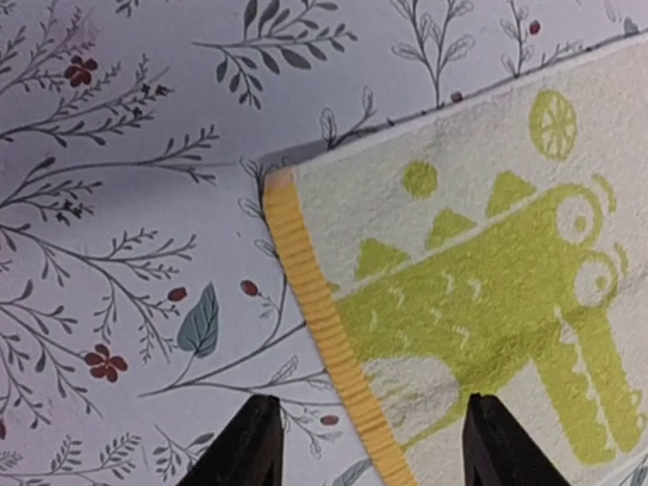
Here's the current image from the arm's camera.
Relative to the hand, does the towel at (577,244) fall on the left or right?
right
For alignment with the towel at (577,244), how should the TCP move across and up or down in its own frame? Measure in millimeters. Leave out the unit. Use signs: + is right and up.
(100, -38)
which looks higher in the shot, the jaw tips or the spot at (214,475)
the jaw tips
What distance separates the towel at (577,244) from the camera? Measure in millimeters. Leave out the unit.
219
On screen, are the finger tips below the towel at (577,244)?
yes
